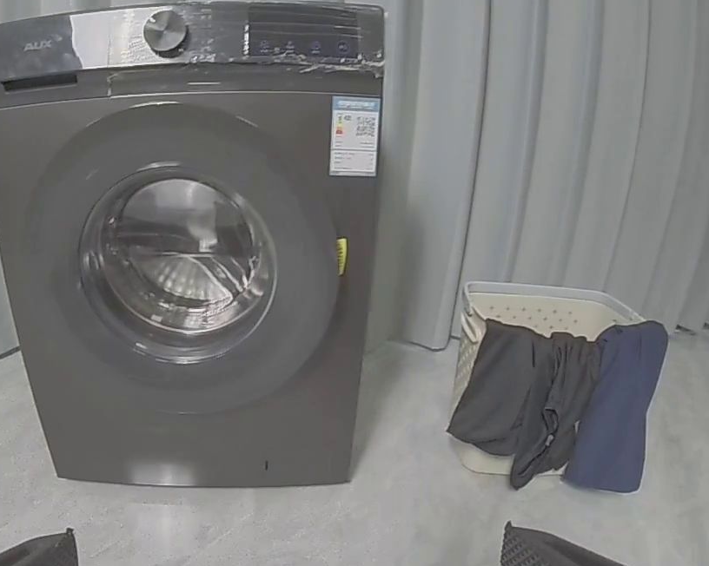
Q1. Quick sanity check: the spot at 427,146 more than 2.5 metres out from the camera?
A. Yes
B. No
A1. B

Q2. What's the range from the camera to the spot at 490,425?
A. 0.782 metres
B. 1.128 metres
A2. A

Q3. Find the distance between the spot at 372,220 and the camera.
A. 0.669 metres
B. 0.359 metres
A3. A

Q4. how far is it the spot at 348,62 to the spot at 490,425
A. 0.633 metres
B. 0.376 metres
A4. A

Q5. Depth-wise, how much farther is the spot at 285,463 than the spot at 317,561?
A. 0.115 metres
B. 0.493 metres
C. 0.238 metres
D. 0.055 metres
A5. A

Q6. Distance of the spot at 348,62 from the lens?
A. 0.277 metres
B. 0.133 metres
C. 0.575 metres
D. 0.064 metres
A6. C

